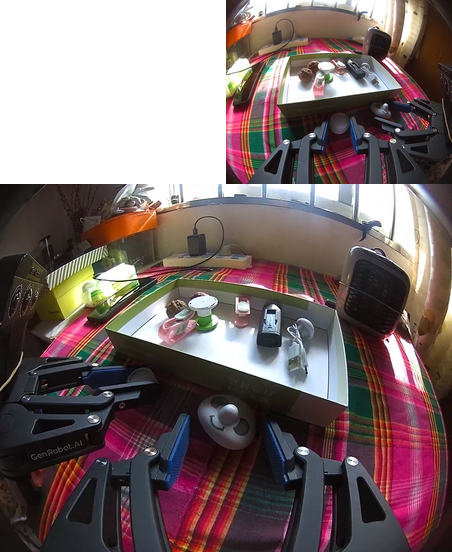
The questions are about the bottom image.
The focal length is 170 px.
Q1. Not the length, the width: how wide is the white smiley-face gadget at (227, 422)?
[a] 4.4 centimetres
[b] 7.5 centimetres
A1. a

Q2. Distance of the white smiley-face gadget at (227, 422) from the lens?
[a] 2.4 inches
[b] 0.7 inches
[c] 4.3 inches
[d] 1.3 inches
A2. c

